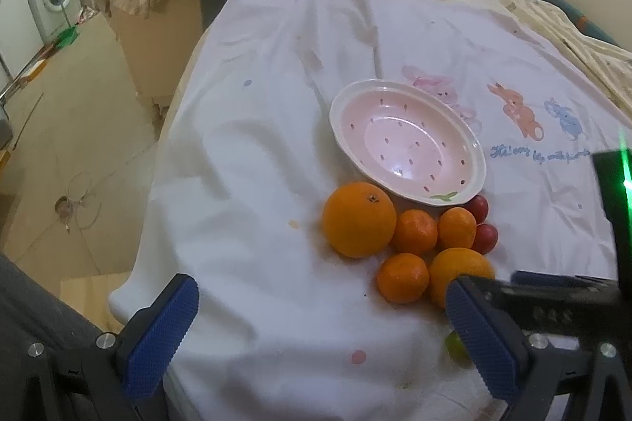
To push the green fruit located at [456, 350] out of the shot without it ever being centred, should the camera turn left or right?
left
To slide the green fruit located at [456, 350] away from the centre of the photo, which side of it should you push on, left or right?
left
